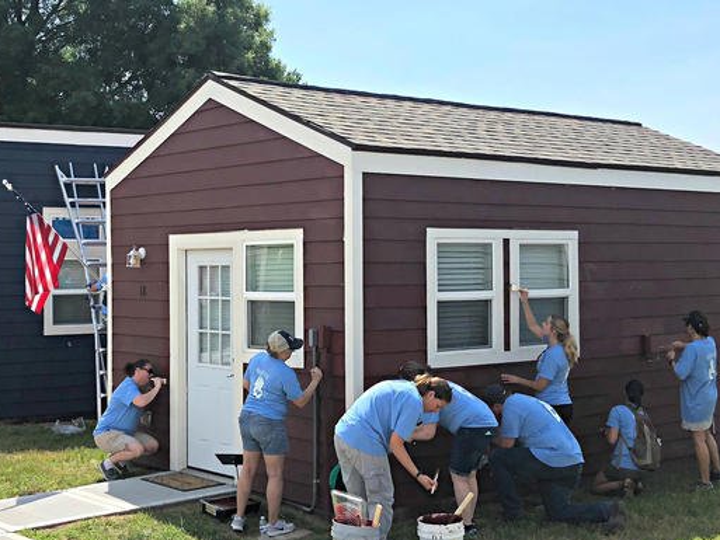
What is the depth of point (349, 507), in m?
6.367
